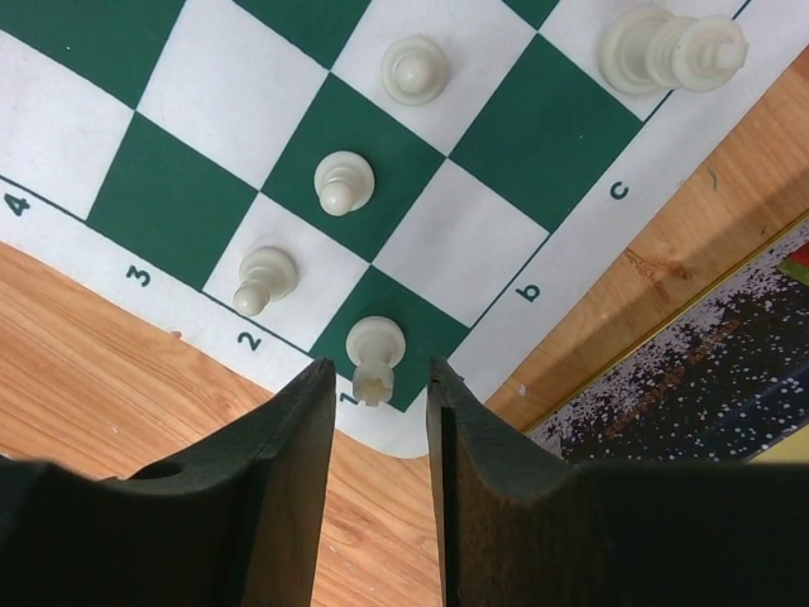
Lining my fingers up with the board located at 106,129 takes a sideways move of seven centimetres to the left.
To be level with the board located at 106,129, the gripper must still advance four centimetres.
